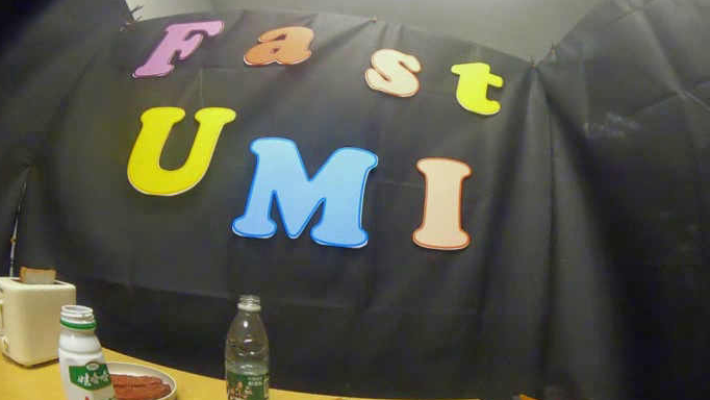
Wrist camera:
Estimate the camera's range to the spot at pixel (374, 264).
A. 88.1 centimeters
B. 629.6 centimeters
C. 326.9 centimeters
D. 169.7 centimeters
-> A. 88.1 centimeters
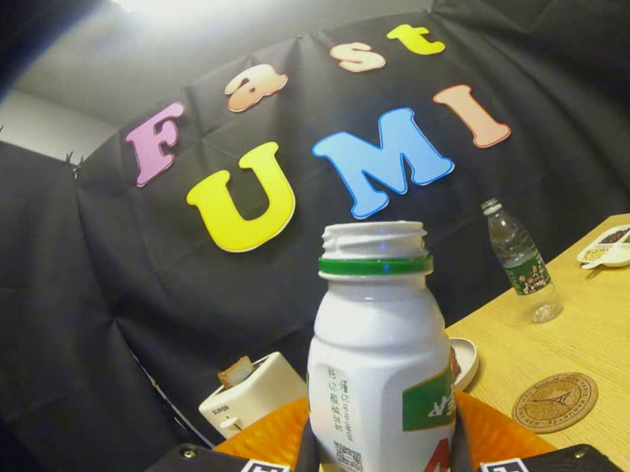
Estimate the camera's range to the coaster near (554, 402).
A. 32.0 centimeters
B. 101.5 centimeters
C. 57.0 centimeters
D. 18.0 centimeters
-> D. 18.0 centimeters
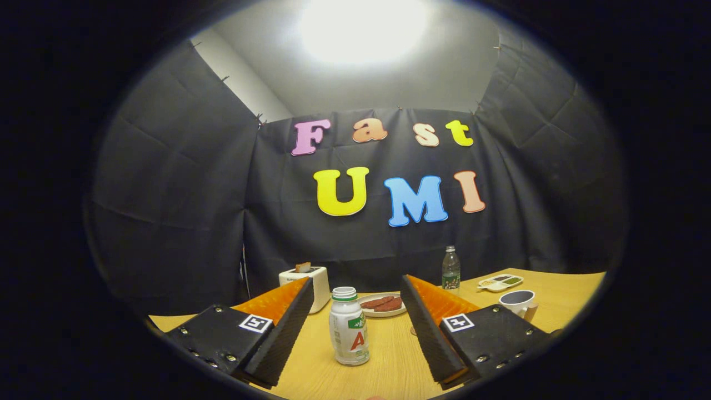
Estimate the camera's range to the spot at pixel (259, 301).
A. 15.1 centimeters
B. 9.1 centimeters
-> B. 9.1 centimeters
